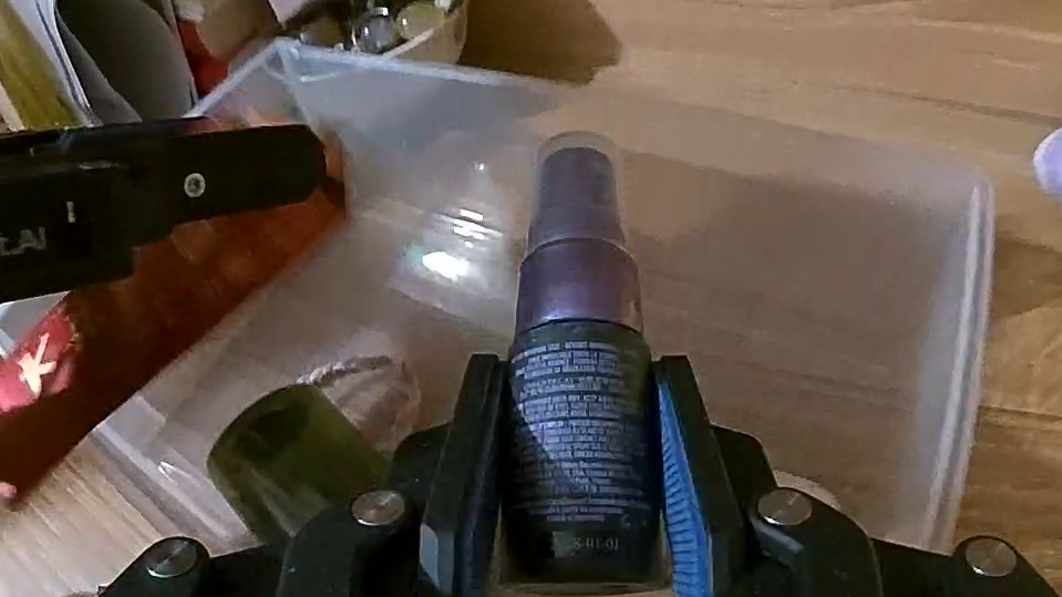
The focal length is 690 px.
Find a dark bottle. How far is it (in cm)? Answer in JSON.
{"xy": [580, 442], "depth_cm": 9.8}
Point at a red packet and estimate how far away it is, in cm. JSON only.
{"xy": [113, 337], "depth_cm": 13.9}
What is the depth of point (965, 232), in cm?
14.6
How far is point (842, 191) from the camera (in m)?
0.176
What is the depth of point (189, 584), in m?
0.060
